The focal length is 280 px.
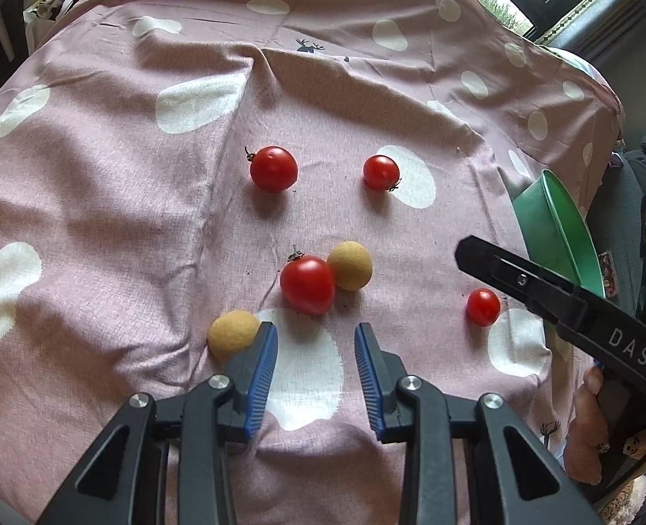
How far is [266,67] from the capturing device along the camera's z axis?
179mm

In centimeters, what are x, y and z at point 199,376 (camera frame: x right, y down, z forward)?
(-5.2, 4.8, 10.0)

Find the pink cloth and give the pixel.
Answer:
(119, 220)

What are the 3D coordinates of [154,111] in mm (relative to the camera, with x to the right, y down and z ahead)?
(-115, -103, 140)

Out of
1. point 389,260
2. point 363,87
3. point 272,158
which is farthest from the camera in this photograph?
point 363,87

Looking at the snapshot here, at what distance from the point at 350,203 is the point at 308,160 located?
1.77 inches

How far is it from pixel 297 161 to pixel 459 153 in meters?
0.196

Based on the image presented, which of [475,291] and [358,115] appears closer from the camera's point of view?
[475,291]

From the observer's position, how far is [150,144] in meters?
0.133

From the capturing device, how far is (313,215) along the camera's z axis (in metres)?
0.178

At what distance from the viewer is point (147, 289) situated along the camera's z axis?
10.2 centimetres

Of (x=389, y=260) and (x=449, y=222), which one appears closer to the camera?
(x=389, y=260)

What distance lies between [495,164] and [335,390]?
0.944ft

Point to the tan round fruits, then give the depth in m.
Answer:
(350,265), 0.150 m

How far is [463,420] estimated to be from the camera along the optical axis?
0.207ft

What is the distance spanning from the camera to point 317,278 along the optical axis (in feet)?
0.445

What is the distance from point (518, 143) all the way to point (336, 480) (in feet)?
2.068

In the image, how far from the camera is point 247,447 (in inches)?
3.26

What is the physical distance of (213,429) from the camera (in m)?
0.060

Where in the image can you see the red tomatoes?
[307, 285]
